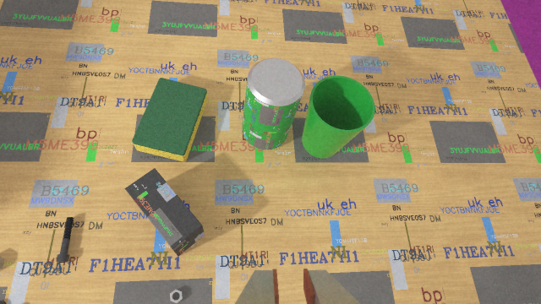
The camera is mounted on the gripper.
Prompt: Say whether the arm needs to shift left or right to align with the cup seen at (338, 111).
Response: right

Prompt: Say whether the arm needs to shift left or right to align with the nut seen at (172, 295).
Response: left

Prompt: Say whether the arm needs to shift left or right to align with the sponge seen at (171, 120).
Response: left

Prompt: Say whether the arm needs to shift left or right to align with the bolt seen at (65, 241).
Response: left

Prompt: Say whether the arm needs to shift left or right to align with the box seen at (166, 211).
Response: left

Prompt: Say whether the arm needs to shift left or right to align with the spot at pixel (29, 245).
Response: left

